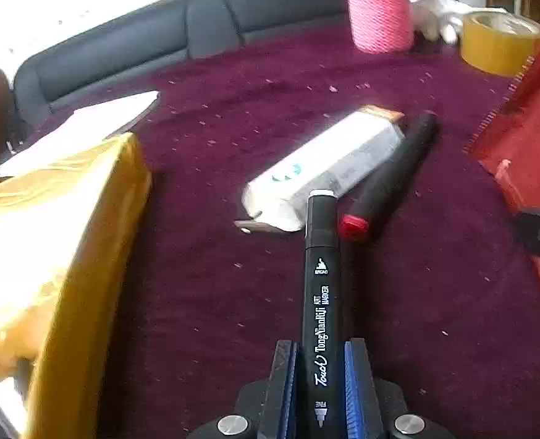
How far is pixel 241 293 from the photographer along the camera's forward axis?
0.596ft

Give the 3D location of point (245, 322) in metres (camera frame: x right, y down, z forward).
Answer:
(-0.012, 0.046, 0.167)

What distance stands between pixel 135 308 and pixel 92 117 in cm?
37.8

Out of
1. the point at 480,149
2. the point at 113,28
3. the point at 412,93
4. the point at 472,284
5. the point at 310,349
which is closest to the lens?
the point at 310,349

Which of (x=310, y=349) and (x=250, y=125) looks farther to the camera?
(x=250, y=125)

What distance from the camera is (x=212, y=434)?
0.227 feet

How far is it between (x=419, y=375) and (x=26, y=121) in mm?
1625

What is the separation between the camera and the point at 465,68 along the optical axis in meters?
0.35

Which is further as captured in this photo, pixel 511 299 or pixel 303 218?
pixel 303 218

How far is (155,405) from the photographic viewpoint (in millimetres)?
143

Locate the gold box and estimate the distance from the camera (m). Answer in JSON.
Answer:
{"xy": [68, 233], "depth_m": 0.262}

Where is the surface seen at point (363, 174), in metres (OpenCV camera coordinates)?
(0.057, -0.028, 0.229)

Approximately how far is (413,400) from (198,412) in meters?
0.08

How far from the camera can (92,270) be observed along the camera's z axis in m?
0.18

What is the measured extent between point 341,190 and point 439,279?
0.08 metres

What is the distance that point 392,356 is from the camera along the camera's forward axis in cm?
13.7

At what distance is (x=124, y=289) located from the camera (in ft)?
0.66

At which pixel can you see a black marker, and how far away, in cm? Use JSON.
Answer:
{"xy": [322, 282], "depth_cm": 12.5}

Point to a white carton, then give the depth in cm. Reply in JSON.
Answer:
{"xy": [327, 165], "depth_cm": 21.7}

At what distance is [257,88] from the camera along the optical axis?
0.39 metres
